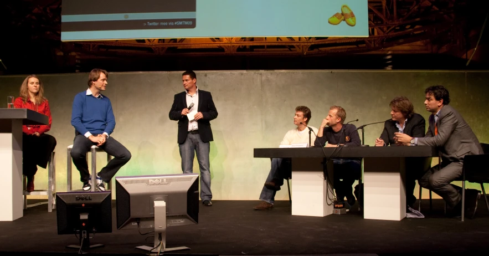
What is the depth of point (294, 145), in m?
4.39
